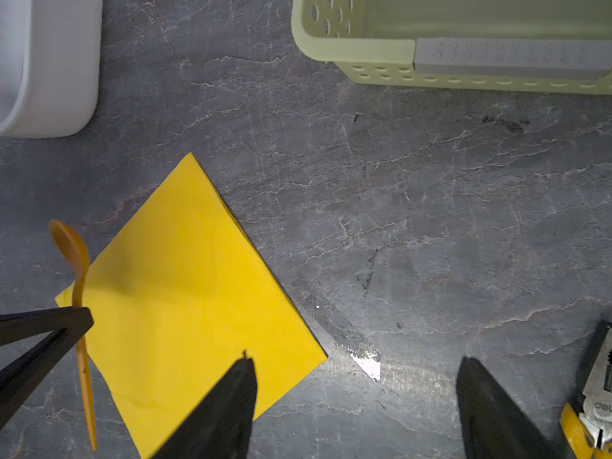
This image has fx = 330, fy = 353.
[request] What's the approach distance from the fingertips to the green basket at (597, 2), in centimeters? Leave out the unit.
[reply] 16.3
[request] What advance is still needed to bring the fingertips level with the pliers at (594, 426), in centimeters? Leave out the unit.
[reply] 4.6
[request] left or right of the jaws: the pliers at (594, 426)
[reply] right
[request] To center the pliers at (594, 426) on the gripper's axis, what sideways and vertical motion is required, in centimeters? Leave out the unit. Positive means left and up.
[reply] [-13.7, -10.8]
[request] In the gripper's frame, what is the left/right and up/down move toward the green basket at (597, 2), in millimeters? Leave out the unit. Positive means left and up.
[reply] [-150, 94]
